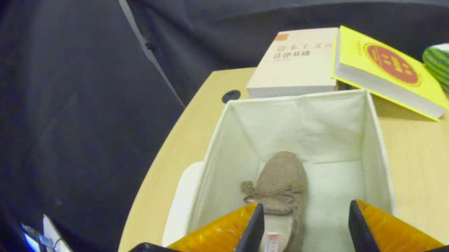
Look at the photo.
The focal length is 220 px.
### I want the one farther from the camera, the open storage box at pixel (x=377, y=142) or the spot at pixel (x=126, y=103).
The spot at pixel (x=126, y=103).

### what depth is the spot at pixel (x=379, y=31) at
Its depth is about 46.7 centimetres.

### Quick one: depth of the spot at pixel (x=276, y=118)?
I'd say 29.2 centimetres.

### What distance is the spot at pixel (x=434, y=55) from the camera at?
Depth: 29.5 centimetres.

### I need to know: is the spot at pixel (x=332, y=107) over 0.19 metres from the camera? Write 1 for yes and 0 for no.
1

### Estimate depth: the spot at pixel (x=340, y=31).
It's roughly 37.4 centimetres from the lens.

